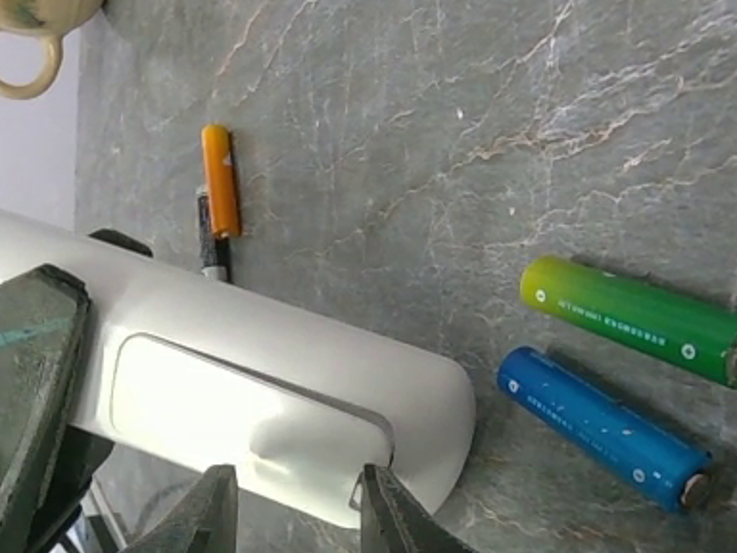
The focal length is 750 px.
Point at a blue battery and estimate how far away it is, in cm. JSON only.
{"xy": [661, 465], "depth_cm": 11.3}
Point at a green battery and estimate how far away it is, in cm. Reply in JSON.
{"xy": [716, 342], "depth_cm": 10.4}
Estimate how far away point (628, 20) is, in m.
0.126
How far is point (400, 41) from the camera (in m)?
0.185
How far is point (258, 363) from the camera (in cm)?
15.3
